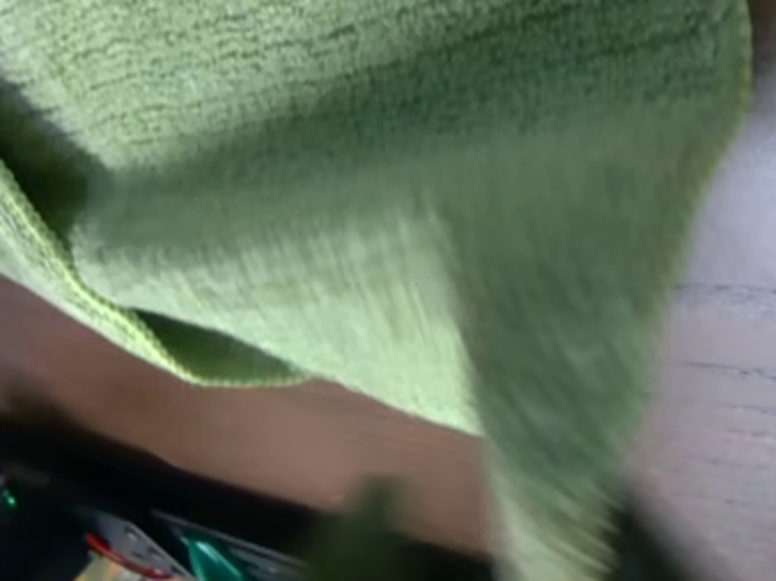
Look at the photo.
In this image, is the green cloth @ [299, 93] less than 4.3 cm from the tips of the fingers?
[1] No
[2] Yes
1

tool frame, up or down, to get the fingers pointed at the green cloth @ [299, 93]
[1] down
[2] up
2

